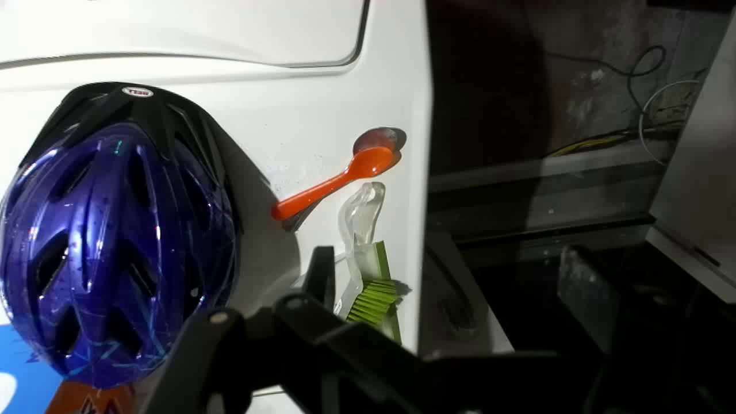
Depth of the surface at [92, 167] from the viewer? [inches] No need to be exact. 14 in
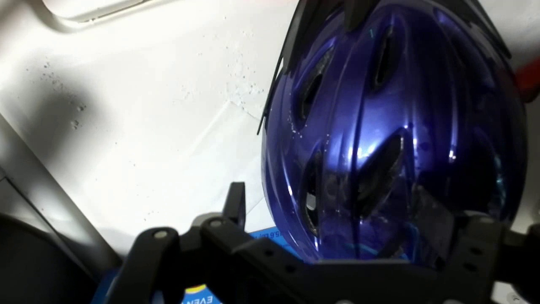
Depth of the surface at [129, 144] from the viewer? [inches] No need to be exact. 13 in
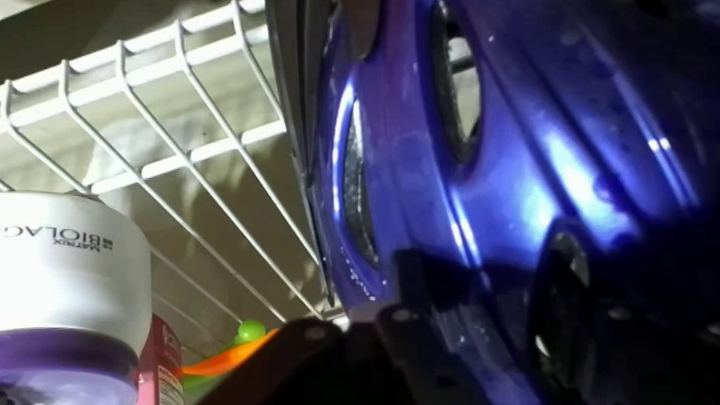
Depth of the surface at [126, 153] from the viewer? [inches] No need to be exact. 11 in
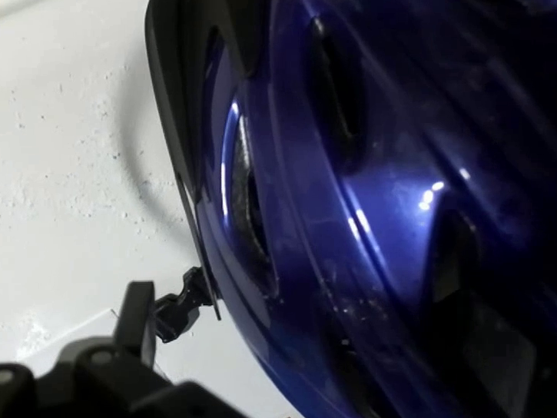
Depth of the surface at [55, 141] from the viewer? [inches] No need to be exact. 10 in
